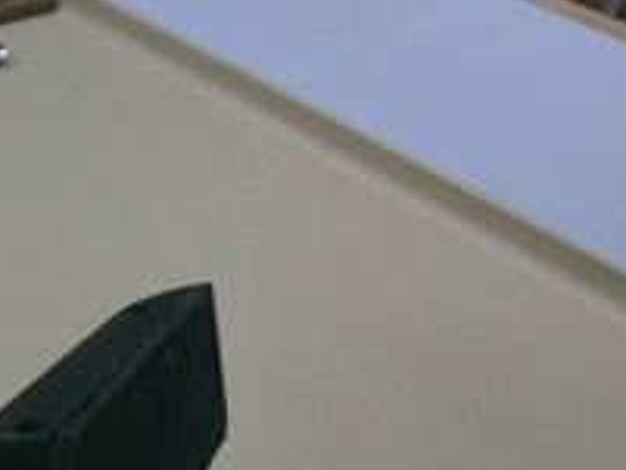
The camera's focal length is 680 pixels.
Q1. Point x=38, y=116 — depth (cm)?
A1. 26.7

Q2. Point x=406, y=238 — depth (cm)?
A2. 22.6

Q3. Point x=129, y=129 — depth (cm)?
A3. 26.5

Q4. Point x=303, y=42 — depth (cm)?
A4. 34.0

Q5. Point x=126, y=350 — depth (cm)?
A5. 8.0

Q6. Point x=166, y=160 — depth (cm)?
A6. 25.1

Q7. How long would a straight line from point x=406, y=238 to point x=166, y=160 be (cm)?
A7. 8.9

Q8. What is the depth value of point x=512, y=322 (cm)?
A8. 19.8

